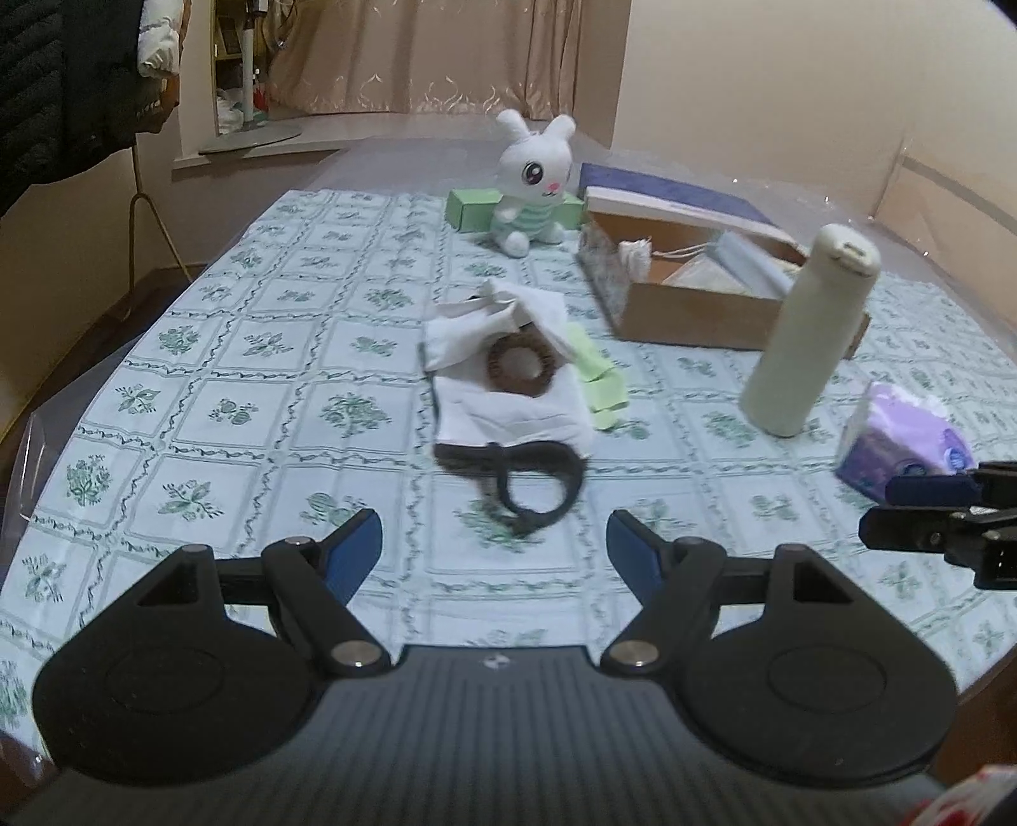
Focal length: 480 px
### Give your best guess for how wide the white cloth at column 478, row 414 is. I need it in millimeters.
Roughly 111mm.

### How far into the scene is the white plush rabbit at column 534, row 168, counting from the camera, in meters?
The depth is 0.507m.

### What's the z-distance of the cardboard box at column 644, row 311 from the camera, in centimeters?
That's 42.2cm.

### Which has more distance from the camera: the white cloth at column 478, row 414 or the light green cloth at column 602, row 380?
Looks like the light green cloth.

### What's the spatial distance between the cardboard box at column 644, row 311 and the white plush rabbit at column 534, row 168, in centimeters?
Roughly 22.7cm.

